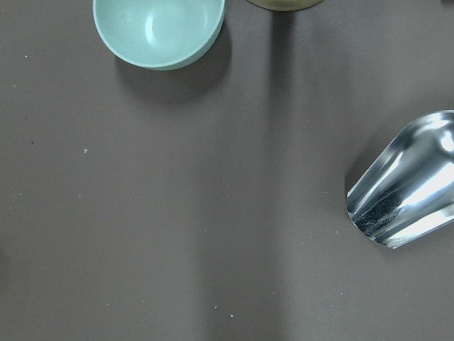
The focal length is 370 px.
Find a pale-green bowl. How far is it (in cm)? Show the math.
Position in the image: (159, 20)
Opposite edges: (96, 27), (221, 27)
Size in pixels = 221 - 96 = 125 px
Real size ≈ 12.5 cm
Distance = focal length · real size / size in pixels = 370 · 12.5 / 125 = 37.0 cm
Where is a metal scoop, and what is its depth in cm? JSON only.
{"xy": [427, 180], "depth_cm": 35.1}
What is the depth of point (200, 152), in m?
0.41
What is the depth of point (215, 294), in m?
0.40
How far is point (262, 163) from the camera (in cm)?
39.5
